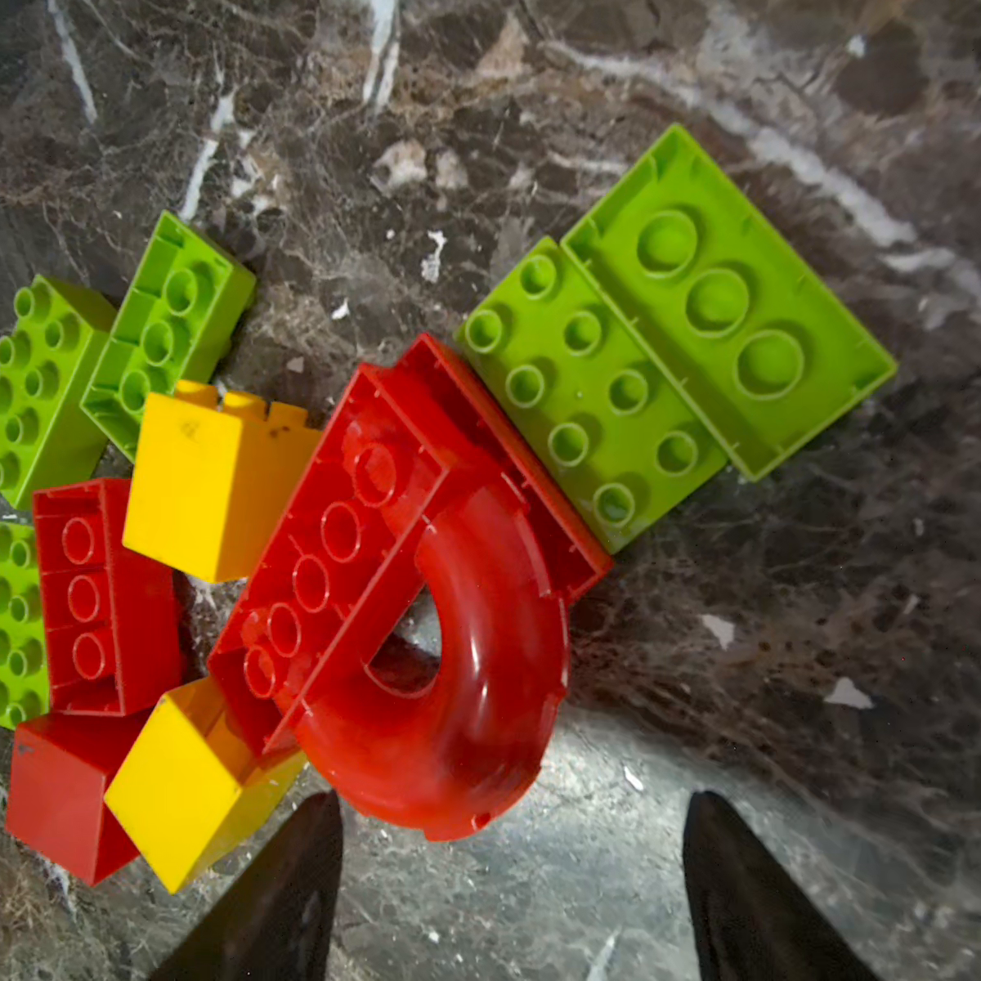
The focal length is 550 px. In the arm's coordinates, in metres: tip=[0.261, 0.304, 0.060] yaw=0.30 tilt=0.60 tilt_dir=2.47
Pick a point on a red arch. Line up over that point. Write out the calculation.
Red arch: pixel (459, 679)
Going straight down, the gripper lands at: (535, 776)
Offset right in the picture ≈ -0.014 m
Offset up in the picture ≈ 0.019 m
Picture right, in the arm's axes = (cos(yaw), sin(yaw)) = (cos(0.30), sin(0.30)) = (0.955, 0.296)
Picture up, in the arm's axes = (-sin(yaw), cos(yaw)) = (-0.296, 0.955)
Move = offset right × picture right + offset up × picture up = -0.014 × (0.955, 0.296) + 0.019 × (-0.296, 0.955) = (-0.019, 0.014) m
Goal = tip + move = (0.261, 0.304) + (-0.019, 0.014) = (0.242, 0.318) m
Distance to move = √((-0.019)² + 0.014²) = 0.024 m
Lined up already (within 0.02 m)? 0.024 ≥ 0.02, so no
